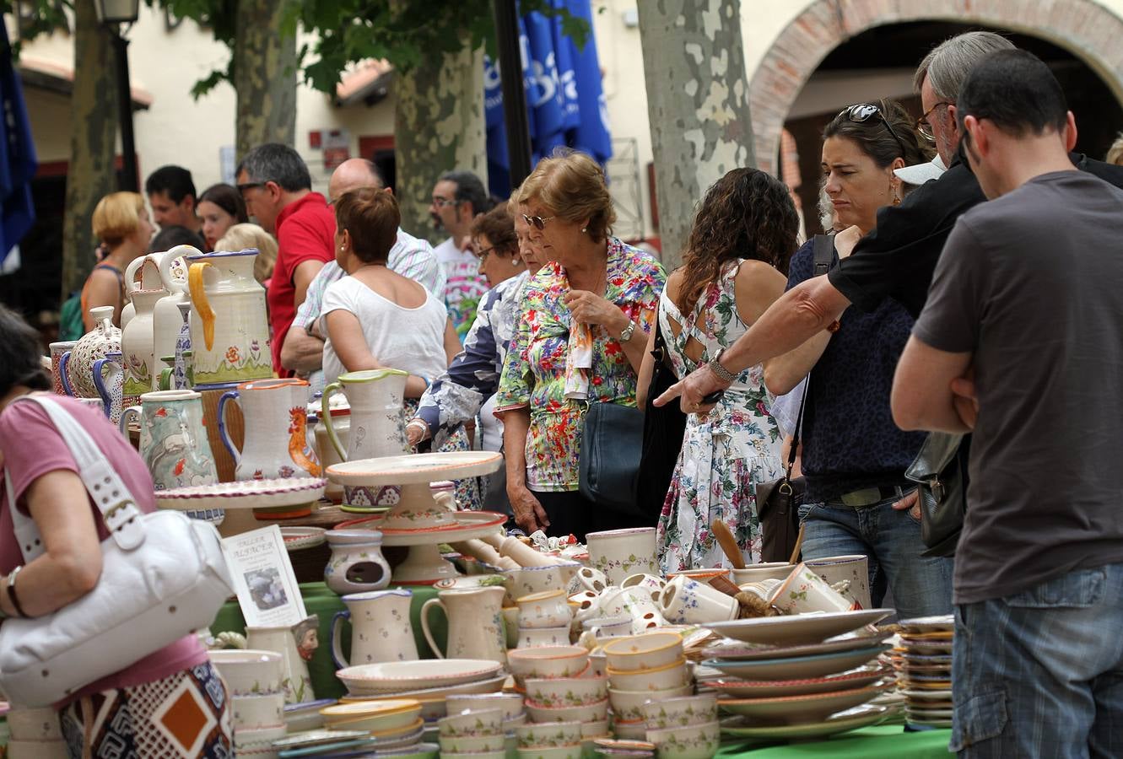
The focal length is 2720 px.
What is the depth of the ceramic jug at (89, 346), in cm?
710.3
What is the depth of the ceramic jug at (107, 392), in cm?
685.0
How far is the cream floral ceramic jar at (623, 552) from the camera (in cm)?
606.5
